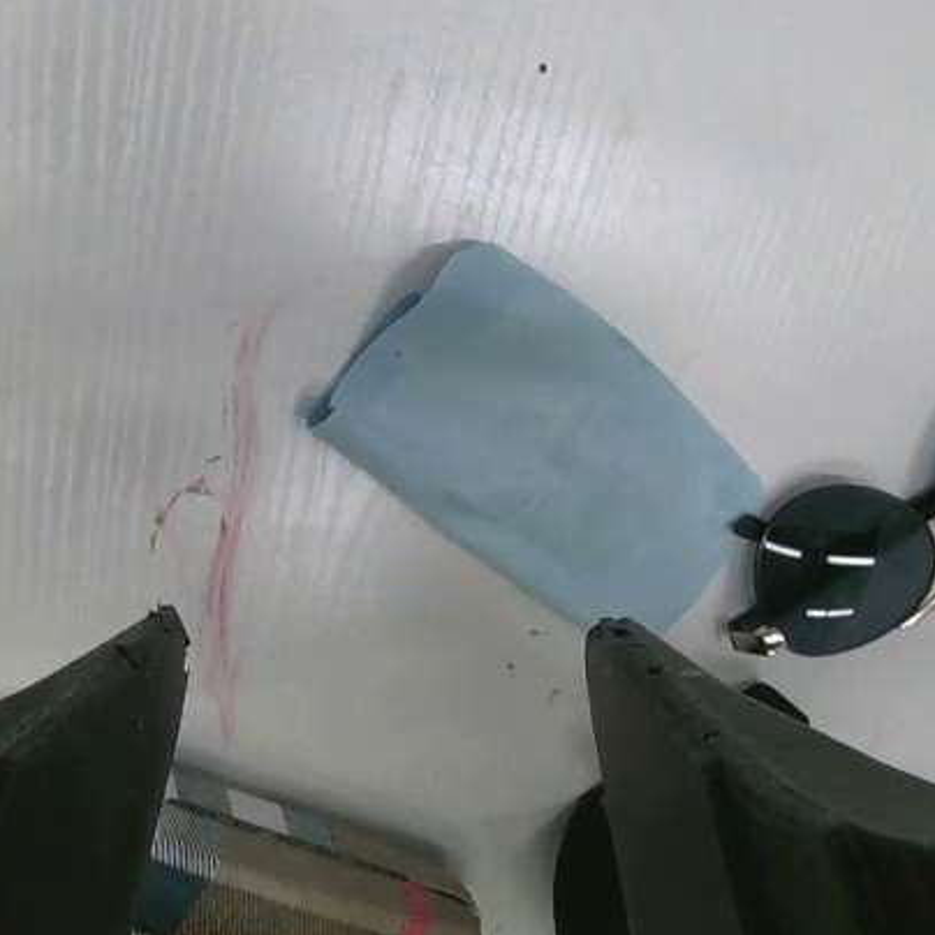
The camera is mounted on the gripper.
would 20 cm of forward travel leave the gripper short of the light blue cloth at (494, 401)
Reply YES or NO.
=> NO
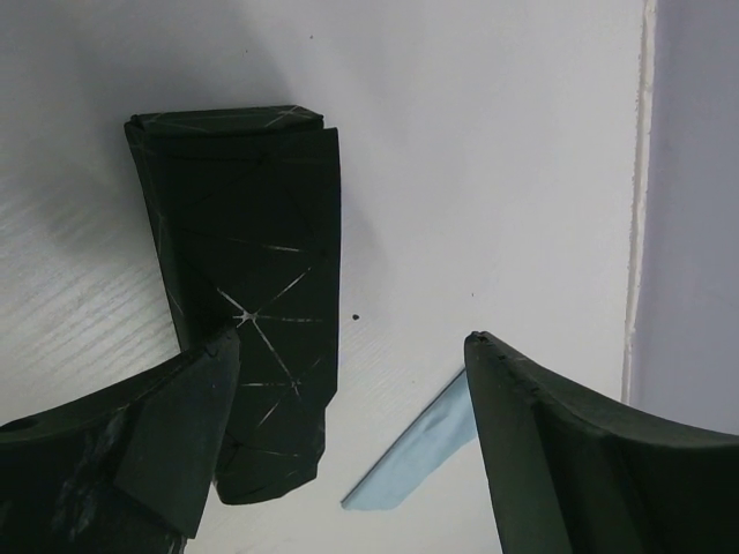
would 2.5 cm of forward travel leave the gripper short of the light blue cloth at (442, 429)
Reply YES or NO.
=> YES
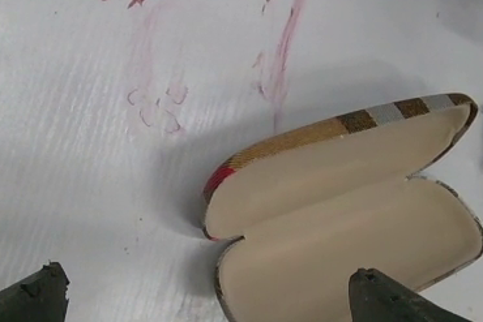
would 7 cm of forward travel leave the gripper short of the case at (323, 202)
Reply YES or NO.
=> YES
